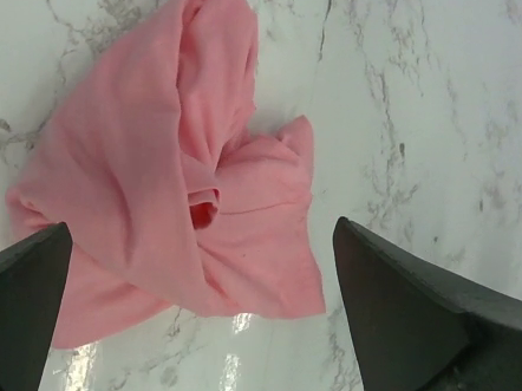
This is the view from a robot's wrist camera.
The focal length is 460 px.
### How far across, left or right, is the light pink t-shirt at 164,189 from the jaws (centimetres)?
left 1.9 centimetres

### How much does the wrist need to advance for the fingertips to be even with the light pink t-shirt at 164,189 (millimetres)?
around 65 millimetres

